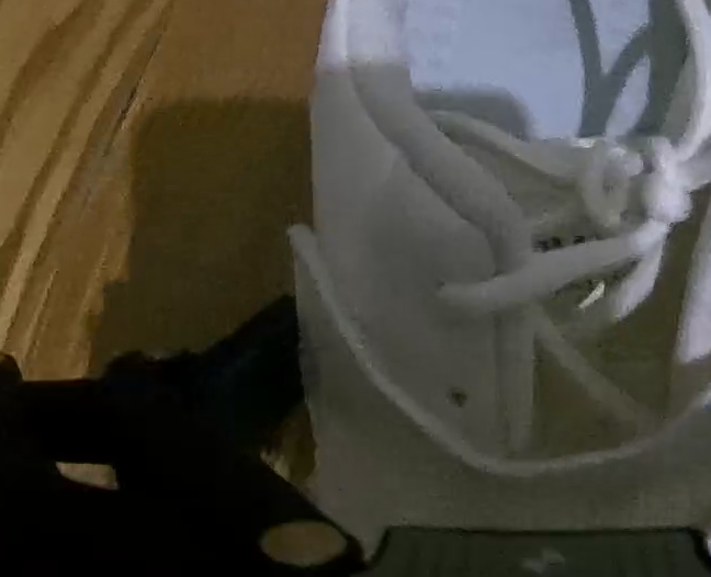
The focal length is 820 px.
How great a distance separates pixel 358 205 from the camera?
12.0 cm

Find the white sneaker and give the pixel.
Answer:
[564, 139]

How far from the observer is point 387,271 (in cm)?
12.0

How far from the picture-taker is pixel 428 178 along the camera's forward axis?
0.117 m

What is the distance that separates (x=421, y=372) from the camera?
0.389 feet

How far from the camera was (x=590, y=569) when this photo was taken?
62 mm
